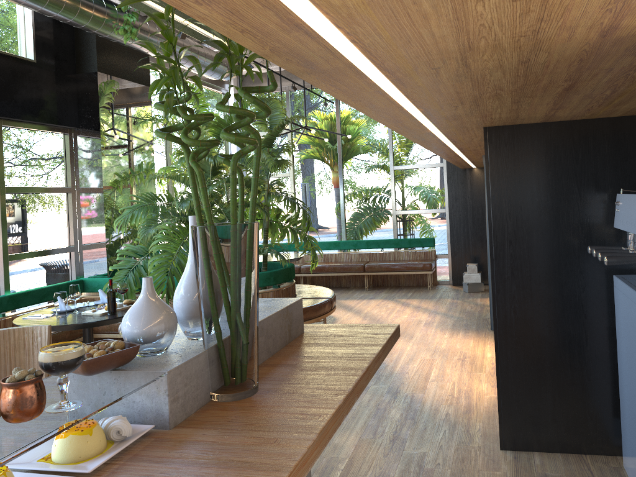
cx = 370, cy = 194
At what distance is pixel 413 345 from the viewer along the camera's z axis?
5963mm

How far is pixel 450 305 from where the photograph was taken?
7.95 m

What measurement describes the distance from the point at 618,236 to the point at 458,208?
20.6 feet

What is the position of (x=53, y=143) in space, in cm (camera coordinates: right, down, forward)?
(-367, -59, 637)

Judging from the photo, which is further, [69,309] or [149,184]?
[149,184]

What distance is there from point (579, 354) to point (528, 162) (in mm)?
1206

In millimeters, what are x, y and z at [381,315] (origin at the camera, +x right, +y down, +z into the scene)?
(153, 1651, 7499)

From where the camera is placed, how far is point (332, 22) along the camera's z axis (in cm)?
125

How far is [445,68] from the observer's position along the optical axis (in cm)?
176

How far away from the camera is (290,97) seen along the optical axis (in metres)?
10.5

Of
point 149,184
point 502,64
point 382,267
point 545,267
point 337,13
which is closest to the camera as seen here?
point 337,13

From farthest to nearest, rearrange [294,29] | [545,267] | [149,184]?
1. [149,184]
2. [545,267]
3. [294,29]

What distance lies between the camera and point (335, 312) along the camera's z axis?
7901 millimetres

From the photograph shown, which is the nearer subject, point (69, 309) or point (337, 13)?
point (337, 13)

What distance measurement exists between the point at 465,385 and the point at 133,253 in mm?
4022

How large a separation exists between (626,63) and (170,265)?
5767 mm

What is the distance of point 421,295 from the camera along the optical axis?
8.81 m

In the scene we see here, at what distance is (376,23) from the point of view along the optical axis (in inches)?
50.0

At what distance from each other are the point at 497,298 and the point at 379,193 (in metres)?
6.72

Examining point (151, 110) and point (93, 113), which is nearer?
point (93, 113)

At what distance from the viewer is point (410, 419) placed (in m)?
3.99

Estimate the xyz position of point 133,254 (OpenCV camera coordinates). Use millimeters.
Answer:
(-2724, 695, 6330)

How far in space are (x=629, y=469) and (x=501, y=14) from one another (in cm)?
282
